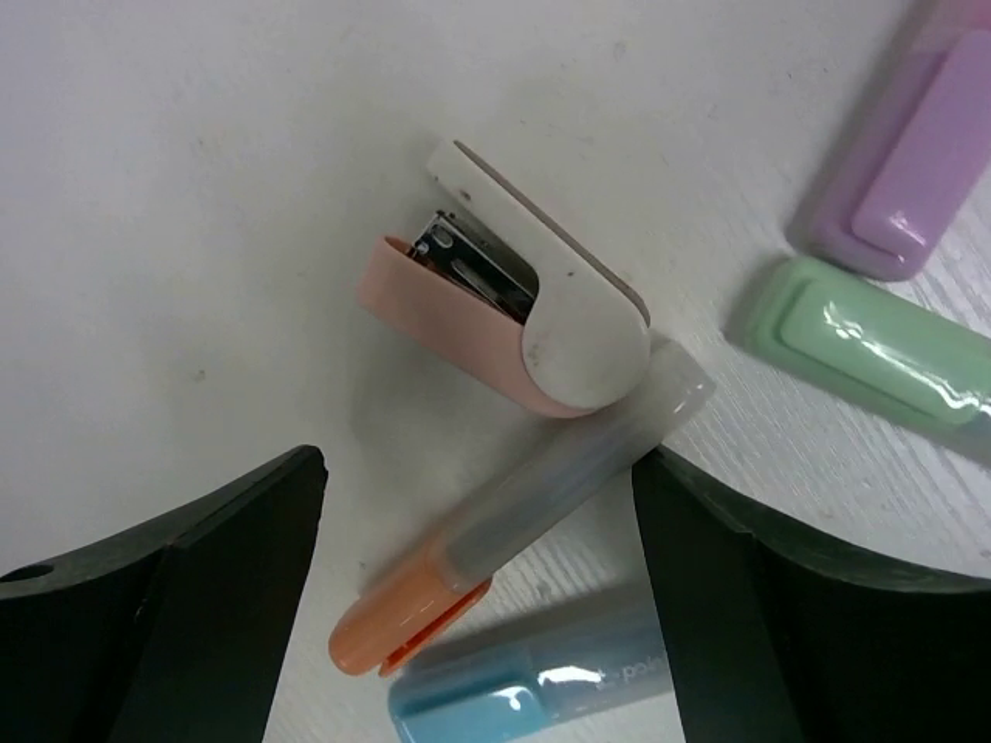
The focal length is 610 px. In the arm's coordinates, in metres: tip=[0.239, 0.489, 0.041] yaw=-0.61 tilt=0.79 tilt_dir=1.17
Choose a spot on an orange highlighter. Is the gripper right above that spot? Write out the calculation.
Orange highlighter: pixel (445, 576)
Going straight down, the gripper lands at: (488, 444)
Offset right in the picture: about -0.007 m
Offset up in the picture: about -0.030 m
Picture right, in the arm's axes = (cos(yaw), sin(yaw)) = (cos(-0.61), sin(-0.61)) = (0.820, -0.573)
Picture up, in the arm's axes = (-sin(yaw), cos(yaw)) = (0.573, 0.820)
Move = offset right * picture right + offset up * picture up = -0.007 * (0.820, -0.573) + (-0.030) * (0.573, 0.820) = (-0.023, -0.021) m
Target = tip + move = (0.239, 0.489) + (-0.023, -0.021) = (0.216, 0.468) m
Length of the move = sqrt((-0.023)^2 + (-0.021)^2) = 0.031 m
Lined up (within 0.02 m)? 0.031 >= 0.02, so no
